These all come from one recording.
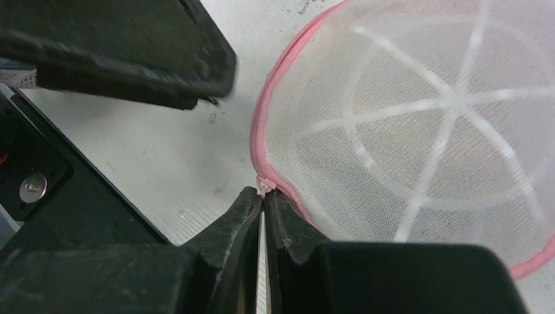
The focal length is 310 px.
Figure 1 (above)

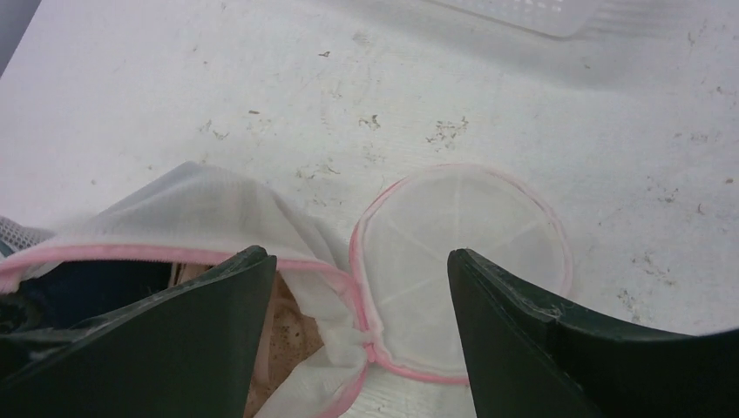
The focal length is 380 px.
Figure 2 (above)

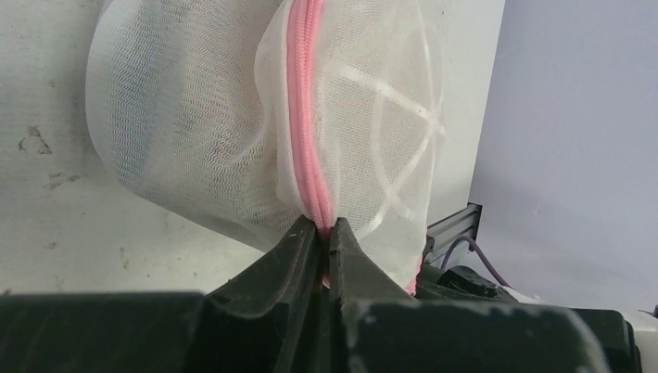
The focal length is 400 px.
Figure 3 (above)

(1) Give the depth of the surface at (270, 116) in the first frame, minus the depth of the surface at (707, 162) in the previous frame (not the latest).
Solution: -0.122 m.
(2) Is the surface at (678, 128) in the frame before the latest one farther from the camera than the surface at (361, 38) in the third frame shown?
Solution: Yes.
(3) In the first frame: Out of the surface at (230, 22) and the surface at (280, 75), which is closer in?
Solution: The surface at (280, 75).
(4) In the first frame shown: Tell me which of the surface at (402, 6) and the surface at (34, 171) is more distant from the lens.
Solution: The surface at (34, 171).
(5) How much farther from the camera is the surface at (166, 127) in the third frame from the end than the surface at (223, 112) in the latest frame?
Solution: 0.152 m.
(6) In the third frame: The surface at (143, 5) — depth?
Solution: 0.155 m.
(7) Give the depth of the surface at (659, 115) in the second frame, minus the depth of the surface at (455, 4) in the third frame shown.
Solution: -0.195 m.
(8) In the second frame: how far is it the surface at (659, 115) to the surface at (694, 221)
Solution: 0.085 m.
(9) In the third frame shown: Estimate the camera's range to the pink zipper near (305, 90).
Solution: 0.129 m.
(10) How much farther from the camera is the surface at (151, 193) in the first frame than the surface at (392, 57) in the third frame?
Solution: 0.114 m.
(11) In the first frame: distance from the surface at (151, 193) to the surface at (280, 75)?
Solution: 0.188 m.
